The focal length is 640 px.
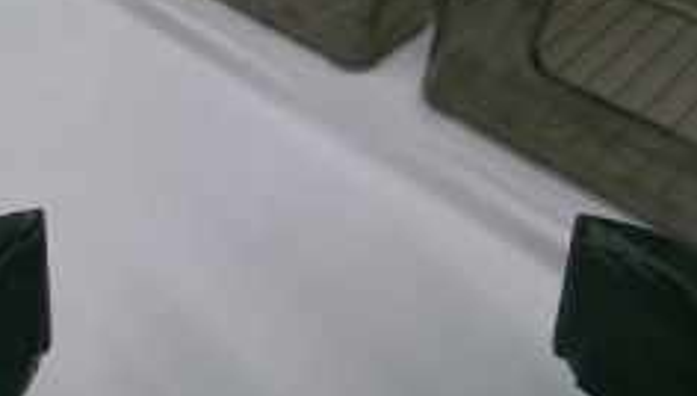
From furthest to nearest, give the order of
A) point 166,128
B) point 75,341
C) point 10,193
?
point 166,128 > point 10,193 > point 75,341

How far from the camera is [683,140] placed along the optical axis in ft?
0.575

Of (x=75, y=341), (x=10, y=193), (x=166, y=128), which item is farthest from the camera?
(x=166, y=128)

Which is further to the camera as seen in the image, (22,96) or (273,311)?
(22,96)

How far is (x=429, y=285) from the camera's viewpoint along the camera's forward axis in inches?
7.01

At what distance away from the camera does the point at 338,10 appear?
0.223 metres

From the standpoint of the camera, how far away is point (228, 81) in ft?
0.754

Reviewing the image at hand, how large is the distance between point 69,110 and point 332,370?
131 millimetres

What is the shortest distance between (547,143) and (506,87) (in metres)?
0.021

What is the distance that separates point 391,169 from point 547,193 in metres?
0.046

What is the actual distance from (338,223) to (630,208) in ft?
0.270

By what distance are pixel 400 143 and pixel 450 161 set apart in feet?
0.055

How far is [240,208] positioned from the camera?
0.191 m

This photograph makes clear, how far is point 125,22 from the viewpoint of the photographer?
251mm

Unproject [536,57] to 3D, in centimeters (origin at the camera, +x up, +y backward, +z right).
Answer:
(3.9, -18.9, 5.1)

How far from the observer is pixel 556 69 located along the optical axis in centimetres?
24.5

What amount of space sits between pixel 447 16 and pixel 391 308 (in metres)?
0.090

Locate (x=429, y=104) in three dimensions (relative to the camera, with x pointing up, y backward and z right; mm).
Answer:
(32, -228, 27)

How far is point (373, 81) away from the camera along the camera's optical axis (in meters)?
0.235

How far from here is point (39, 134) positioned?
8.10 inches

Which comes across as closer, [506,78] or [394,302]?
[394,302]

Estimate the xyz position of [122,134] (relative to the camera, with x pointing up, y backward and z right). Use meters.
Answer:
(0.021, -0.208, -0.076)
